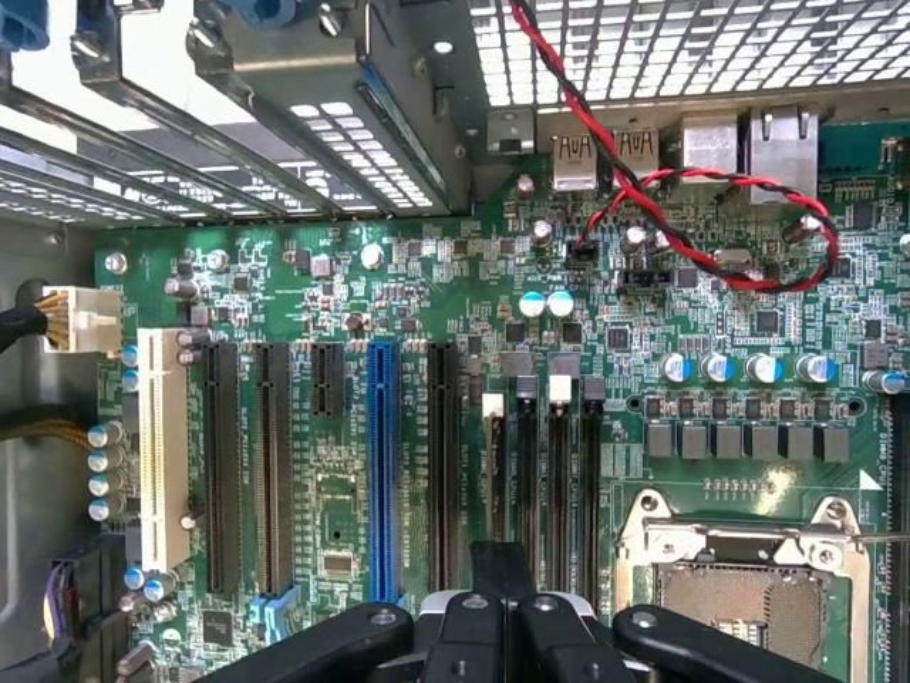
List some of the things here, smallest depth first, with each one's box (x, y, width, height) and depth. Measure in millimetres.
1. silver capacitor: [862, 370, 45, 26]; 164 mm
2. black expansion slot: [516, 376, 24, 212]; 170 mm
3. silver capacitor: [620, 226, 28, 29]; 171 mm
4. silver capacitor: [532, 219, 23, 29]; 176 mm
5. black memory slot: [579, 401, 24, 208]; 181 mm
6. black memory slot: [546, 407, 26, 185]; 184 mm
7. black expansion slot: [427, 343, 34, 249]; 185 mm
8. green motherboard: [95, 124, 815, 558]; 188 mm
9. black memory slot: [485, 417, 24, 125]; 189 mm
10. blue expansion slot: [367, 342, 34, 260]; 189 mm
11. black expansion slot: [310, 343, 36, 74]; 191 mm
12. white PCI slot: [138, 329, 53, 243]; 194 mm
13. white power connector: [43, 286, 79, 67]; 194 mm
14. black expansion slot: [255, 343, 38, 253]; 195 mm
15. black expansion slot: [202, 343, 38, 250]; 198 mm
16. silver capacitor: [164, 277, 35, 23]; 200 mm
17. silver capacitor: [87, 420, 38, 28]; 207 mm
18. silver capacitor: [117, 640, 39, 36]; 210 mm

